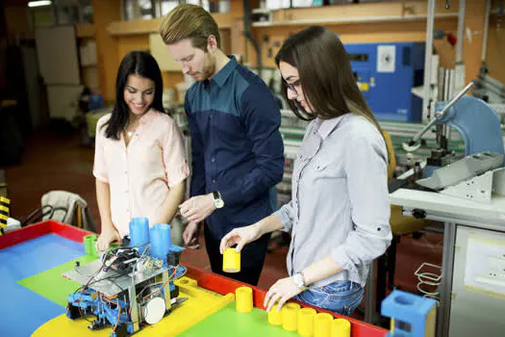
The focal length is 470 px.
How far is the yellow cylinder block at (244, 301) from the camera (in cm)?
135.3
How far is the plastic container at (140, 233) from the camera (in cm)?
139.8
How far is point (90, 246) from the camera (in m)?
1.867
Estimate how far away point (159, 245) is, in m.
1.357
